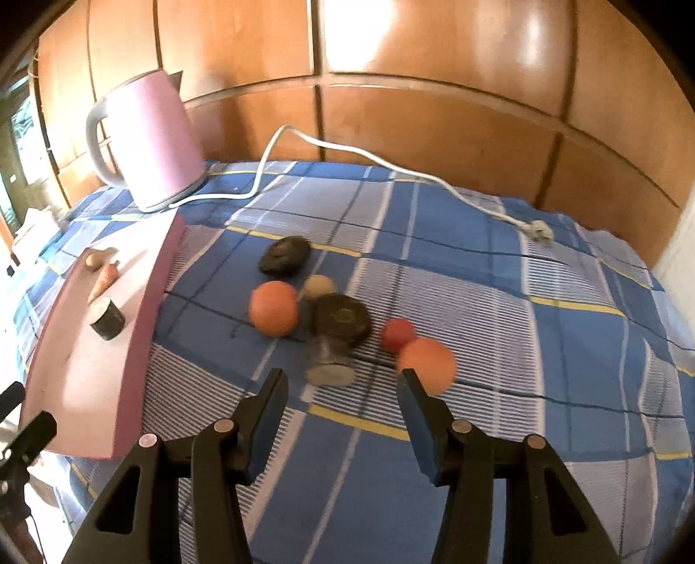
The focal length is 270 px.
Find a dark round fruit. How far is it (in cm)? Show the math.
Position in the image: (288, 253)
Opposite edges: (270, 275), (301, 236)
Size in pixels = sqrt((301 - 270)^2 + (275 - 236)^2) = 50 px
Physical size: about 4.3 cm
Distance from the camera = focal length * physical size / size in pixels = 270 * 4.3 / 50 = 23.2 cm
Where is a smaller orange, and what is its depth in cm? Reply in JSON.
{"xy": [425, 355], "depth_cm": 15.0}
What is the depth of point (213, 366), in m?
0.178
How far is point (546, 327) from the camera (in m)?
0.195
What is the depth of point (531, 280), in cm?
22.4
